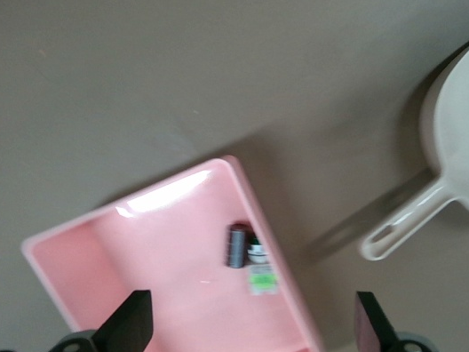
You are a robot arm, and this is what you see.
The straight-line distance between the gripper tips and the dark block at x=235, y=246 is 26.8 centimetres.
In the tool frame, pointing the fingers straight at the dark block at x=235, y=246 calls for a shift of 3.9 centimetres left and 4.2 centimetres down.
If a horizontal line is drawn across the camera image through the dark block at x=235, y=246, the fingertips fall below it.
